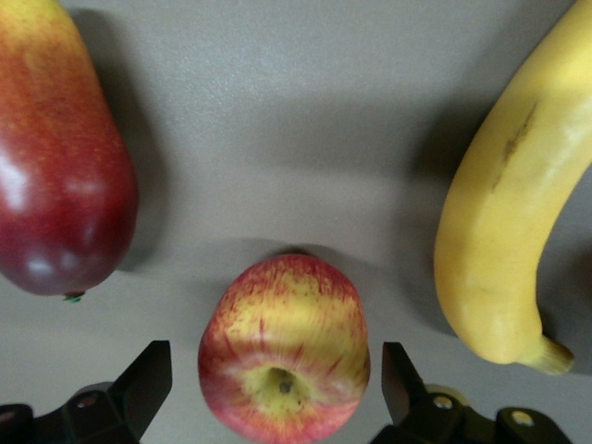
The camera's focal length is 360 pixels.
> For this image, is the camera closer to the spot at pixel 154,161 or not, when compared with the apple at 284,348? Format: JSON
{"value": false}
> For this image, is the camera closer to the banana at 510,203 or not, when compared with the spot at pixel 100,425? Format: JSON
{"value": false}
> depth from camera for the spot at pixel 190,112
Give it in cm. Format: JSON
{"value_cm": 16.5}
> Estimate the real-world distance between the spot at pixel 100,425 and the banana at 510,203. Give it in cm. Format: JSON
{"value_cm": 14.5}
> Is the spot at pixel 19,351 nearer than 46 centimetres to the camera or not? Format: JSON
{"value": true}
